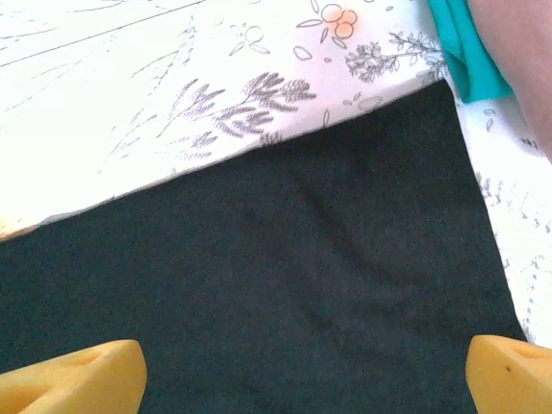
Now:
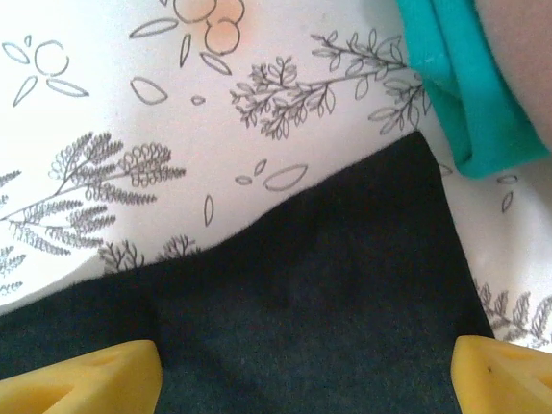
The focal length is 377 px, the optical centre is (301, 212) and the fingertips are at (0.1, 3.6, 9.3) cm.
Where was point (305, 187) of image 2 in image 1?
[379, 107]
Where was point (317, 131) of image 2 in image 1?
[388, 79]
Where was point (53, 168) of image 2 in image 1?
[243, 89]
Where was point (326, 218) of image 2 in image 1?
[390, 125]
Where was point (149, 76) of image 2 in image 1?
[303, 46]
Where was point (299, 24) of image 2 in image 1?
[383, 27]
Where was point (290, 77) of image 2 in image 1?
[377, 51]
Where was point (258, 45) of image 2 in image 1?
[362, 35]
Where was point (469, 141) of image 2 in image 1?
[469, 85]
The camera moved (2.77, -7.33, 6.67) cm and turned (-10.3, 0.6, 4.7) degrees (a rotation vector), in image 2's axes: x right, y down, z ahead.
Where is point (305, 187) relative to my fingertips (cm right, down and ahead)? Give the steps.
In image 1: (379, 107)
Lens distortion: small
With the camera's turn undone = (379, 107) rotated by (10.3, -0.6, -4.7) degrees = (368, 23)
Shift in y = 23 - 187 = -164 px
Pixels from centre = 23 - 212 = -189 px
Depth = (focal length · move down - pixels from centre · move ahead) / shift = (377 · (-7.33) - (-189) · 6.67) / (-164) = (-2763.41 - (-1260.63)) / (-164) = -1502.78 / (-164) = 9.2 cm
Right of the camera = (x - centre x) · depth / focal length = (305 - 301) · 9.2 / 377 = 0.1 cm
Down from the camera = (y - centre y) · depth / focal length = (187 - 212) · 9.2 / 377 = -0.6 cm
From the fingertips = (right, down, depth) - fingertips = (0.1, -0.6, 9.2) - (0.1, 3.6, 9.3) = (0.0, -4.2, -0.1) cm
Between the fingers? no
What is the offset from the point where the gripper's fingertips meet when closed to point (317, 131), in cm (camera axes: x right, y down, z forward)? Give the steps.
In image 1: (388, 79)
Lens distortion: small
With the camera's turn undone = (388, 79) rotated by (10.3, -0.6, -4.7) degrees = (376, -10)
Shift in y = -10 - 131 = -141 px
Pixels from centre = -10 - 212 = -222 px
Depth = (focal length · move down - pixels from centre · move ahead) / shift = (377 · (-7.33) - (-222) · 6.67) / (-141) = (-2763.41 - (-1480.74)) / (-141) = -1282.67 / (-141) = 9.1 cm
Right of the camera = (x - centre x) · depth / focal length = (317 - 301) · 9.1 / 377 = 0.4 cm
Down from the camera = (y - centre y) · depth / focal length = (131 - 212) · 9.1 / 377 = -2.0 cm
From the fingertips = (right, down, depth) - fingertips = (0.4, -2.0, 9.1) - (0.1, 3.6, 9.3) = (0.3, -5.6, -0.2) cm
Between the fingers? no
